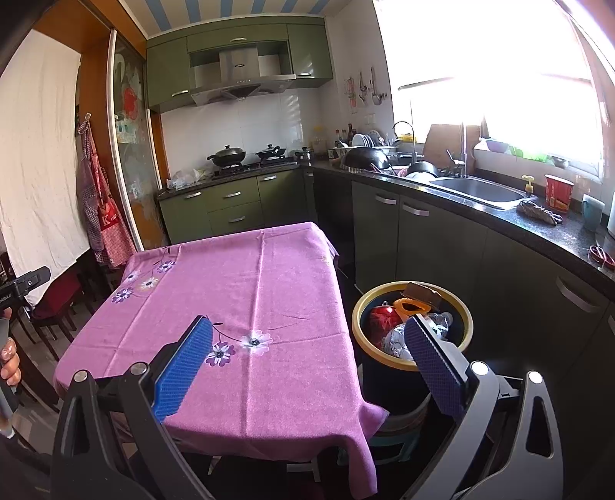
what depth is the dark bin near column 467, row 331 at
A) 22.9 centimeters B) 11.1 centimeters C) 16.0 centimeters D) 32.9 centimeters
D
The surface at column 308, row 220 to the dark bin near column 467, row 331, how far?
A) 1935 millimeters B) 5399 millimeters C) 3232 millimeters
A
